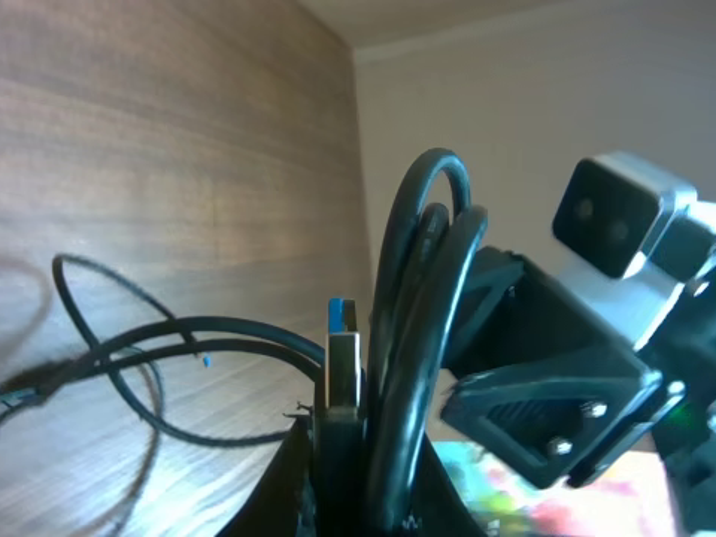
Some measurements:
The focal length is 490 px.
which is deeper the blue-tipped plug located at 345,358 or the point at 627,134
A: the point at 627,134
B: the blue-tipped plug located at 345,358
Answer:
A
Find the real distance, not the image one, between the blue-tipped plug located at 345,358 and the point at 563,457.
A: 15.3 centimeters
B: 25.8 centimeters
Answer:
A
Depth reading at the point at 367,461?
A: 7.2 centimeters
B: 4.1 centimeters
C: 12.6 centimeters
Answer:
A
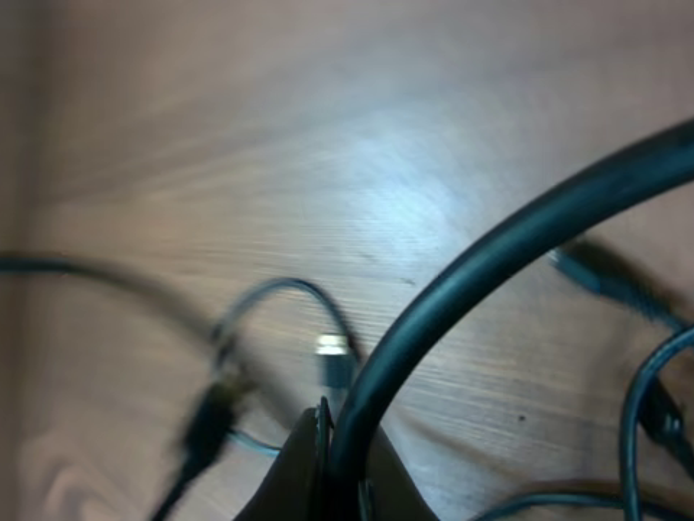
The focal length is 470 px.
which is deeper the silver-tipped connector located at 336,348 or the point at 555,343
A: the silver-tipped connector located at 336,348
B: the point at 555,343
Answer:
A
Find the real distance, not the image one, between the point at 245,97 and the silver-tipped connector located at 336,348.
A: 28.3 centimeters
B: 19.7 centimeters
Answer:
B
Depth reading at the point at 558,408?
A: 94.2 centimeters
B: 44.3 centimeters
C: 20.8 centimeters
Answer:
C
